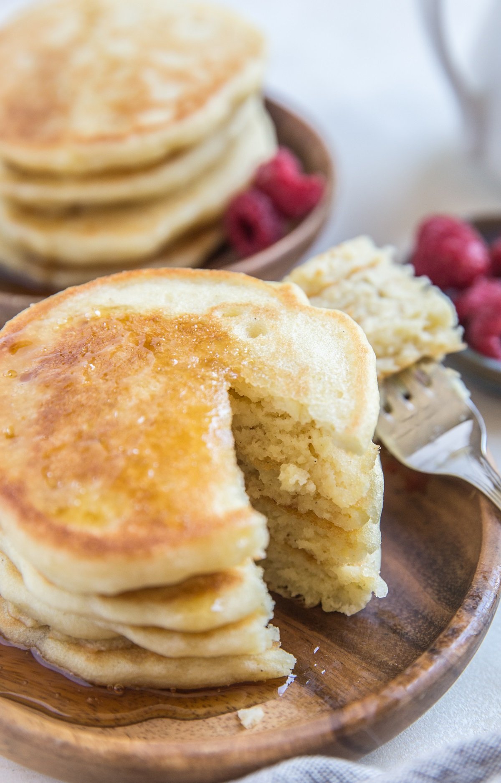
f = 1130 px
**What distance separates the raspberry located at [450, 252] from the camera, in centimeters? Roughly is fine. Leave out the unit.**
32

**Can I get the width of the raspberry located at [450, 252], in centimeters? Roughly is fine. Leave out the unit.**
2

